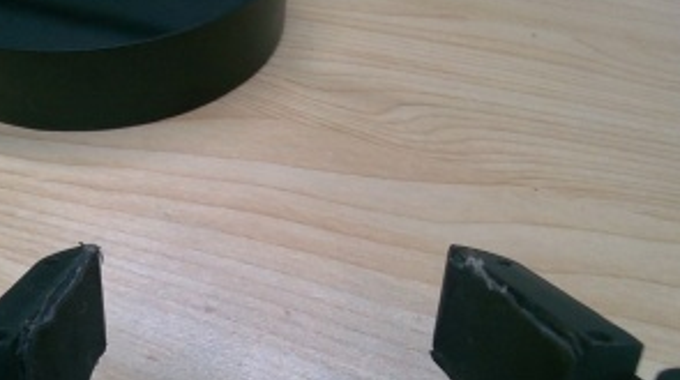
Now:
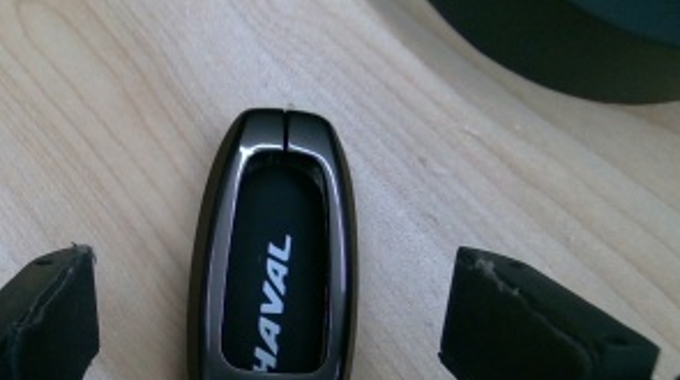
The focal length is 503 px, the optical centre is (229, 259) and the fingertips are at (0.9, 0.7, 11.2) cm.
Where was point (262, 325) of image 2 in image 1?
out of view
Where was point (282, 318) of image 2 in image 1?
out of view
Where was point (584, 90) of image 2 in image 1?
[134, 118]
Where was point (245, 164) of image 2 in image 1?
out of view
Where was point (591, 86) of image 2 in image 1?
[132, 112]
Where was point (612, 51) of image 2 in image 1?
[92, 69]
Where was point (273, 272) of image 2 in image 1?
out of view
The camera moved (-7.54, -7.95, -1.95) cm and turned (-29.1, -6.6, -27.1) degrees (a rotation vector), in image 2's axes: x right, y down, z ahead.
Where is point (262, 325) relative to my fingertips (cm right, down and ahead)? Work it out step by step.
Same point in image 1: out of view, so can't triangulate
Depth ~ 12.1 cm
Right of the camera = (x - centre x) * depth / focal length = (262 - 229) * 12.1 / 503 = 0.8 cm
Down from the camera = (y - centre y) * depth / focal length = (325 - 259) * 12.1 / 503 = 1.6 cm
From the fingertips = (right, down, depth) - fingertips = (0.8, 1.6, 12.1) - (0.9, 0.7, 11.2) = (-0.1, 0.9, 0.9) cm
Between the fingers? maybe
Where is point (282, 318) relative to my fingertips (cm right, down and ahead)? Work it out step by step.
Same point in image 1: out of view, so can't triangulate
Depth ~ 12.2 cm
Right of the camera = (x - centre x) * depth / focal length = (282 - 229) * 12.2 / 503 = 1.3 cm
Down from the camera = (y - centre y) * depth / focal length = (318 - 259) * 12.2 / 503 = 1.4 cm
From the fingertips = (right, down, depth) - fingertips = (1.3, 1.4, 12.2) - (0.9, 0.7, 11.2) = (0.4, 0.7, 1.0) cm
Between the fingers? maybe
